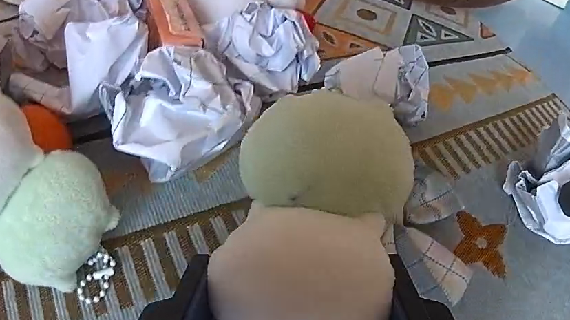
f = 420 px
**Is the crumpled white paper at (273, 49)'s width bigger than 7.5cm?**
no

